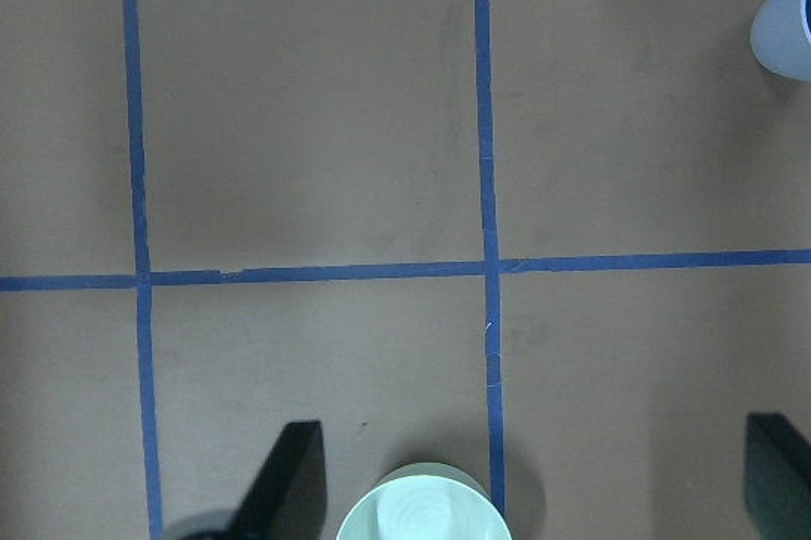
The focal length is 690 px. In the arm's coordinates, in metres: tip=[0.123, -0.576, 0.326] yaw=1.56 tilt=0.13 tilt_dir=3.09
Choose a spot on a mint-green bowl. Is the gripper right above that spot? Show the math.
Mint-green bowl: at (424, 508)
Where the gripper would land: (496, 272)
Error right in the image ~ -0.054 m
Error up in the image ~ -0.168 m
Image right, in the arm's axes = (cos(yaw), sin(yaw)) = (cos(1.56), sin(1.56)) = (0.011, 1.000)
Image up, in the arm's axes = (-sin(yaw), cos(yaw)) = (-1.000, 0.011)
Move = error right * image right + error up * image up = -0.054 * (0.011, 1.000) + (-0.168) * (-1.000, 0.011) = (0.167, -0.056) m
Goal = tip + move = (0.123, -0.576) + (0.167, -0.056) = (0.290, -0.632) m
Distance to move = sqrt(0.167**2 + (-0.056)**2) = 0.176 m
Lined up (within 0.02 m)? 0.176 >= 0.02, so no
